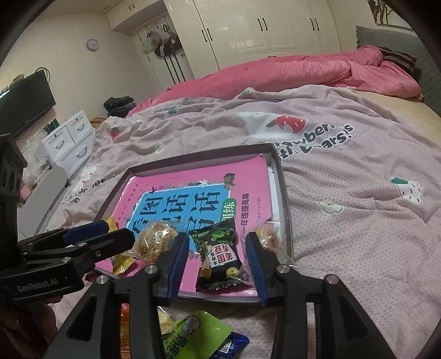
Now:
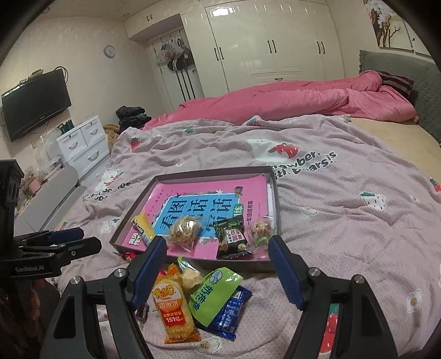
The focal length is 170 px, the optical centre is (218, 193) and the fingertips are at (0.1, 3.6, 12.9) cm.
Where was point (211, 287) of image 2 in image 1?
[185, 338]
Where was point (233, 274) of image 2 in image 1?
[217, 322]
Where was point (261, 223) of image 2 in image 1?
[262, 235]
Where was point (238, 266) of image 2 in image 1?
[226, 305]
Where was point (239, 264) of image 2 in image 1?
[227, 303]
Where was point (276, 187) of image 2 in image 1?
[281, 171]
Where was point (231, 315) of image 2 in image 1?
out of view
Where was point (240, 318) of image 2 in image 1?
out of view
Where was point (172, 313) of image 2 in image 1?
out of view
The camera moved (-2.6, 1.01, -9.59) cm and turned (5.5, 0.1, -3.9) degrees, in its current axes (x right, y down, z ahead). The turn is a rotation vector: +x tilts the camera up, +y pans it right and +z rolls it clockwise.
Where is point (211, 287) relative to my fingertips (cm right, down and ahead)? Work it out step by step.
In image 1: (185, 338)
Lens distortion: too large to triangulate
Depth ≈ 18.1 cm
Right of the camera ≈ -0.9 cm
Down from the camera ≈ 11.3 cm
Offset = (right, down, depth) − fingertips = (-0.9, 11.3, 18.1) − (0.1, 3.6, 12.9) = (-1.0, 7.7, 5.2) cm
Is that point where the fingertips would close? no
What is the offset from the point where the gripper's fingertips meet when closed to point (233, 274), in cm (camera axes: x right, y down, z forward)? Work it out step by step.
In image 1: (217, 322)
Lens distortion: too large to triangulate
Depth ≈ 18.8 cm
Right of the camera ≈ 1.8 cm
Down from the camera ≈ 9.8 cm
Offset = (right, down, depth) − fingertips = (1.8, 9.8, 18.8) − (0.1, 3.6, 12.9) = (1.7, 6.2, 5.9) cm
Is that point where the fingertips would close? no
